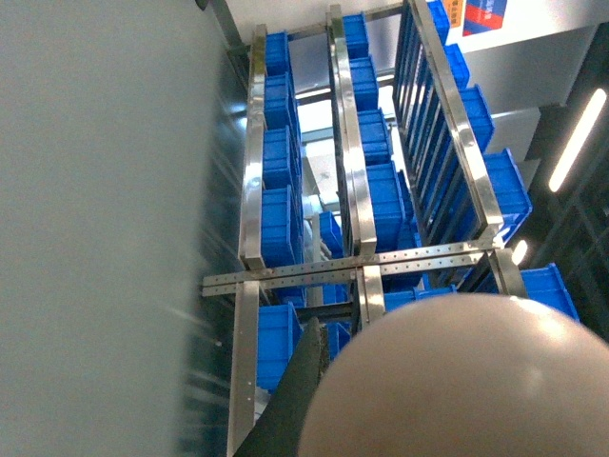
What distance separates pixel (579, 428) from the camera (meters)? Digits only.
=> 0.063
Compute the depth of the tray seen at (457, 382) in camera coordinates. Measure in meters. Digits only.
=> 0.070
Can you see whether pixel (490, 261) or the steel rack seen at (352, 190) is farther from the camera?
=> steel rack seen at (352, 190)
